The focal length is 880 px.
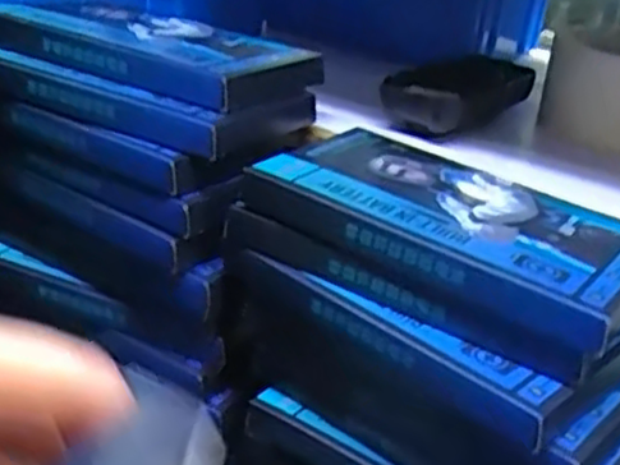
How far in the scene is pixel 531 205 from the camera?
0.390 m

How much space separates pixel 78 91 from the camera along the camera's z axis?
16.62 inches

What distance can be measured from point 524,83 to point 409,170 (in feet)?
0.515

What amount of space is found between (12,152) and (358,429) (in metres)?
0.225

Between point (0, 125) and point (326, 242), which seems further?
point (0, 125)

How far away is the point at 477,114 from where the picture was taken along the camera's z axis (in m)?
0.482

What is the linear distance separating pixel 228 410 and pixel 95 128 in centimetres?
15.2

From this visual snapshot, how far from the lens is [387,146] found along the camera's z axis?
428mm

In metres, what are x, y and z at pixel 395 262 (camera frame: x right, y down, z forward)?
(0.034, 0.012, 0.352)

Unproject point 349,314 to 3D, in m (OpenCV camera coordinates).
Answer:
(0.016, 0.034, 0.362)

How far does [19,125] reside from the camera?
440 millimetres

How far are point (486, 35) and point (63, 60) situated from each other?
0.300 meters

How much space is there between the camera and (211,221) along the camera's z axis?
405 millimetres

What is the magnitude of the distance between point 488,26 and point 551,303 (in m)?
0.327

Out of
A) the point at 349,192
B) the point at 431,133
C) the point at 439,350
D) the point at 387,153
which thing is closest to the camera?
the point at 439,350

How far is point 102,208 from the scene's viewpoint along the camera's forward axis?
0.434m

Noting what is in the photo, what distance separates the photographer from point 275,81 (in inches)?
17.22

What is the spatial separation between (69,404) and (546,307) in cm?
20.0

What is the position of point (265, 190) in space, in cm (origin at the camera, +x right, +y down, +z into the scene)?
(-2.0, -1.8, 38.7)

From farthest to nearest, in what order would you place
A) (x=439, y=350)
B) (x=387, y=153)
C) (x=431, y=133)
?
(x=431, y=133) → (x=387, y=153) → (x=439, y=350)

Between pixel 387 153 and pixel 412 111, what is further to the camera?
pixel 412 111

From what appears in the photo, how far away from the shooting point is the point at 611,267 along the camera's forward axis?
34.2cm
